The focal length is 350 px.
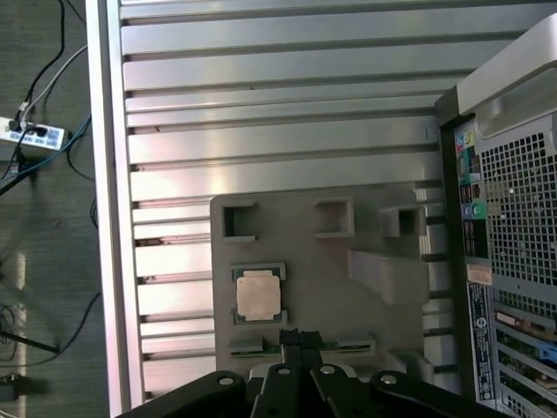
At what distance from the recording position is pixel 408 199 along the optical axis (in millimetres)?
368

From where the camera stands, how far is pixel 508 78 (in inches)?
9.96

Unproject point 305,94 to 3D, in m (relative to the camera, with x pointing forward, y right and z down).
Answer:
(0.376, 0.029, -0.123)

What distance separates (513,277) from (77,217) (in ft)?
4.108

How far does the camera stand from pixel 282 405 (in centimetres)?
8.9

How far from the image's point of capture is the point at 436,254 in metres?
0.371

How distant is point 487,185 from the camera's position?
1.020 ft

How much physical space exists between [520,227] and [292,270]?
0.671 feet

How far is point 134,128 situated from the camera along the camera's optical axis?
37.3 cm

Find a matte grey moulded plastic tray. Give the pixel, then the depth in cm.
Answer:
(306, 274), 36.1 cm

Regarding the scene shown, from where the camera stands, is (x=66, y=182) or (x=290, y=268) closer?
(x=290, y=268)

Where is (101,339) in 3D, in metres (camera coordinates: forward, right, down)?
(1.164, -0.597, 0.442)

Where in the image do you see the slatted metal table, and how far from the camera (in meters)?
[263,85], 0.376 meters

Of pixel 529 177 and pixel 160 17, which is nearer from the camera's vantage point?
pixel 529 177

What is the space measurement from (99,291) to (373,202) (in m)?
1.109

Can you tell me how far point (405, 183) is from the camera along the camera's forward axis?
375 mm

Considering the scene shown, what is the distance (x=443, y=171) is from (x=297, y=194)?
0.153 meters

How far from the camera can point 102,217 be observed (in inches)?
14.29

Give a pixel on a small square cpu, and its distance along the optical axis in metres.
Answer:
(259,295), 0.344 metres

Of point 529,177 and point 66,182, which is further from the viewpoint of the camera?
point 66,182
